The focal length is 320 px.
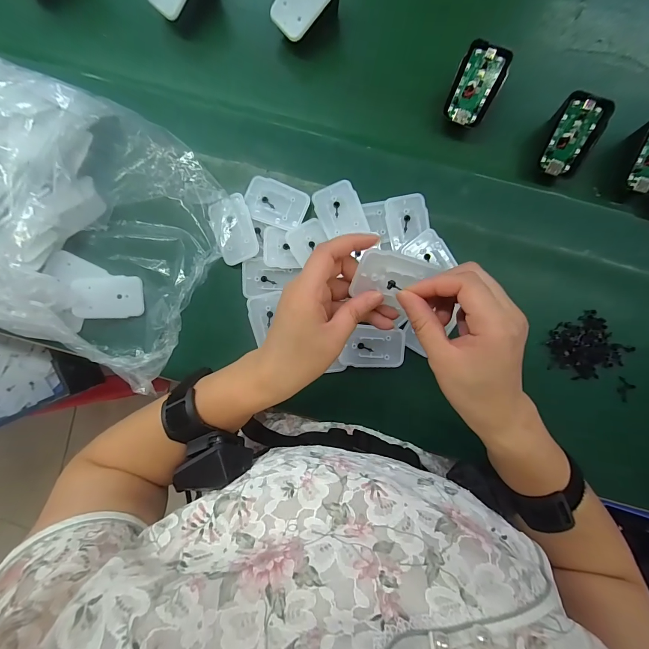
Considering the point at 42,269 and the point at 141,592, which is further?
the point at 42,269

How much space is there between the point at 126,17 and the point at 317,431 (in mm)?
491

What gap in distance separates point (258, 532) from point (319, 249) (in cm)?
18.3

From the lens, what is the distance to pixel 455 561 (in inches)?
7.08

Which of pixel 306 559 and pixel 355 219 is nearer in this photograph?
pixel 306 559

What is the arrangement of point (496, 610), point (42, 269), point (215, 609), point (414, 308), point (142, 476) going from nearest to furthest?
point (215, 609) → point (496, 610) → point (414, 308) → point (142, 476) → point (42, 269)

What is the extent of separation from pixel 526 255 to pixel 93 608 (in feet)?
1.392

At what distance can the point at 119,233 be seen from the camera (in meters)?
0.350

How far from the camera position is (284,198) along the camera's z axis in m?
0.337

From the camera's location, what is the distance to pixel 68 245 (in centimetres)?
35.0

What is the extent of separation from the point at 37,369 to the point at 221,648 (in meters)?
0.662

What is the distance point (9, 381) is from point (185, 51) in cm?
63.5

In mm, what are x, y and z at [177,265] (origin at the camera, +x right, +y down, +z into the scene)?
(-154, -62, 339)

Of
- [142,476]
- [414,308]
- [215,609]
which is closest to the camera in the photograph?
[215,609]

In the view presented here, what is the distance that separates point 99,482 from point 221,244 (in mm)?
236

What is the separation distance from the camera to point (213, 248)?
1.114 feet

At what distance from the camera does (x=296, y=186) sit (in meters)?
0.343

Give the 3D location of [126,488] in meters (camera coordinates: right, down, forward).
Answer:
(-0.160, 0.132, 0.260)

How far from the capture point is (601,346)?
336 millimetres

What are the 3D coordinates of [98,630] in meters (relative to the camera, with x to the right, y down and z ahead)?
(-0.096, 0.130, 0.138)

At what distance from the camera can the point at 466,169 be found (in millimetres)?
345

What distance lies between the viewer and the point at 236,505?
0.192 metres

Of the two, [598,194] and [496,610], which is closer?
[496,610]
